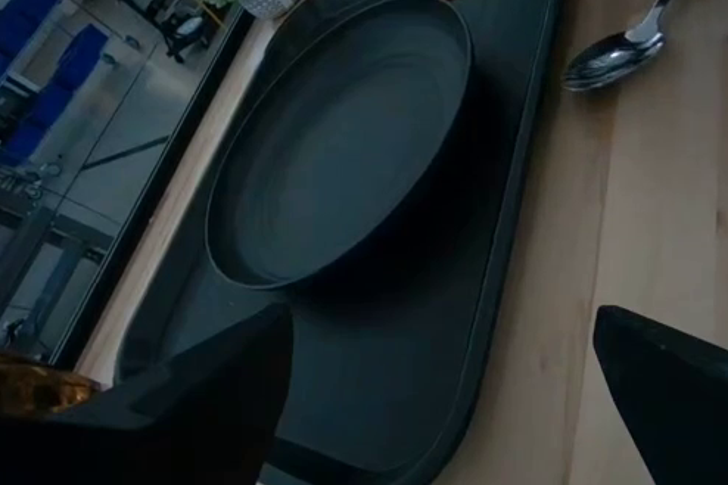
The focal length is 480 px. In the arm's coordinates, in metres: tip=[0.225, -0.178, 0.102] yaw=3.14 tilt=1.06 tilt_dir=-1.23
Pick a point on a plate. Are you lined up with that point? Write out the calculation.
Plate: at (341, 154)
Going straight down, the gripper lands at: (594, 445)
Gap right in the picture: about -0.143 m
Gap up in the picture: about 0.234 m
Picture right, in the arm's axes = (cos(yaw), sin(yaw)) = (cos(3.14), sin(3.14)) = (-1.000, 0.002)
Picture up, in the arm's axes = (-sin(yaw), cos(yaw)) = (-0.002, -1.000)
Move = gap right * picture right + gap up * picture up = -0.143 * (-1.000, 0.002) + 0.234 * (-0.002, -1.000) = (0.143, -0.234) m
New position = tip + move = (0.225, -0.178) + (0.143, -0.234) = (0.368, -0.412) m
Length of the move = sqrt(0.143^2 + (-0.234)^2) = 0.274 m
Lined up (within 0.02 m)? 0.274 >= 0.02, so no
